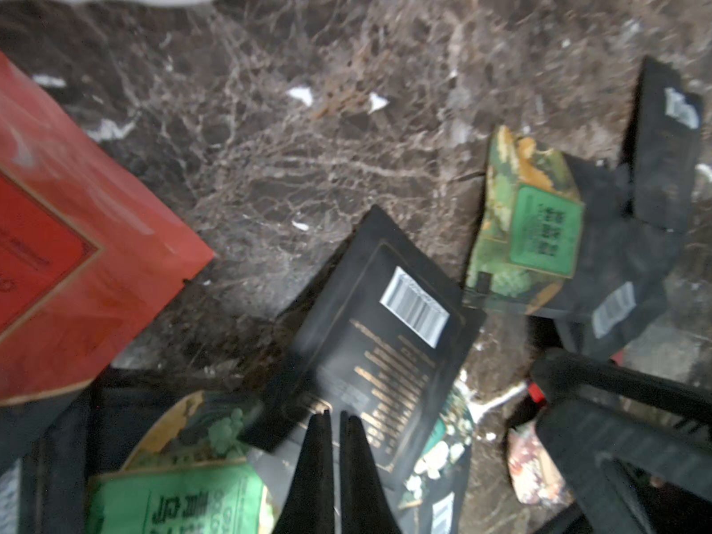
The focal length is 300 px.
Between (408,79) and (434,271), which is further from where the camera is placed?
(434,271)

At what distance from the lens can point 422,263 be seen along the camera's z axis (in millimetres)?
130

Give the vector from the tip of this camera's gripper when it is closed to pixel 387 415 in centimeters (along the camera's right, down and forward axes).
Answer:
(1.6, 0.8, 2.8)

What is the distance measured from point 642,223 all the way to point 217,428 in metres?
0.25

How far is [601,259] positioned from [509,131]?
94 mm

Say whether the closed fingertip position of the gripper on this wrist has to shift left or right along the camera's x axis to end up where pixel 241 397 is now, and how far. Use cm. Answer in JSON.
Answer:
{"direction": "left", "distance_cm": 3.6}

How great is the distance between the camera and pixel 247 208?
96 mm

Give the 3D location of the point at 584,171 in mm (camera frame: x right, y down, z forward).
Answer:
(123, -48, 165)

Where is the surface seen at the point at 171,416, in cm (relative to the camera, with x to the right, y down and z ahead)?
(-5.7, 4.3, 9.1)

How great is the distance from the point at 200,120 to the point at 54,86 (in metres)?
0.03

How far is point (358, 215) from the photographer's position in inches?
4.48

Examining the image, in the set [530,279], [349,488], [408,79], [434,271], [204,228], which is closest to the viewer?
[349,488]

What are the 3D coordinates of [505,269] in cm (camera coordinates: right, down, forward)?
(7.1, 0.1, 14.7)

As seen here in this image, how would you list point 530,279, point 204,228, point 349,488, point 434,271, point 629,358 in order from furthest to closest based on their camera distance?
point 629,358 > point 530,279 > point 434,271 > point 204,228 > point 349,488

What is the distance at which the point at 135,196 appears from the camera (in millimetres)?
80

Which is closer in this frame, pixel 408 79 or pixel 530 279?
pixel 408 79

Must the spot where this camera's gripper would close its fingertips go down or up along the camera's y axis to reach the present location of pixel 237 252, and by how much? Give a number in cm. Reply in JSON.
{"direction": "up", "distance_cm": 5.3}

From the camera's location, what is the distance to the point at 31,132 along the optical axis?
67 millimetres

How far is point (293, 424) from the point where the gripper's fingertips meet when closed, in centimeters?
2.2

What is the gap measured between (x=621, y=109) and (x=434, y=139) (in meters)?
0.14

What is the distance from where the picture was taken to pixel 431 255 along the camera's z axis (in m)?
0.13

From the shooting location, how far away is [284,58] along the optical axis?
0.303 ft

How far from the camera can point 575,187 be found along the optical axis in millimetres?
161

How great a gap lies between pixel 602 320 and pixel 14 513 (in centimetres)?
25.0

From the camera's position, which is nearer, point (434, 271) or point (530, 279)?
point (434, 271)

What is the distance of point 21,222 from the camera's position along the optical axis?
6.6 centimetres

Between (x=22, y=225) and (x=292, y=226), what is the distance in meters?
0.07
